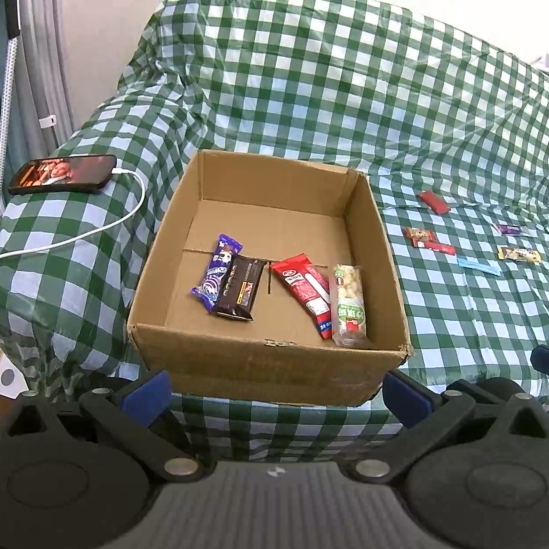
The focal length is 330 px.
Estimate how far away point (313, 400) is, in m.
0.369
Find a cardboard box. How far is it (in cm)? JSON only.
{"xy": [253, 368], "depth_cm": 31.3}
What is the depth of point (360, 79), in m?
0.620
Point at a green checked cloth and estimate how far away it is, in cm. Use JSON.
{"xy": [376, 88], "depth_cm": 63.0}
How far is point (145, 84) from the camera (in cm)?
56.8
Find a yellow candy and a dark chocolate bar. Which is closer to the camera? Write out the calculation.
Yellow candy: pixel (518, 254), depth ≈ 60.4 cm
Dark chocolate bar: pixel (242, 287), depth ≈ 41.9 cm
Comparison: 41.9 < 60.4
Answer: dark chocolate bar
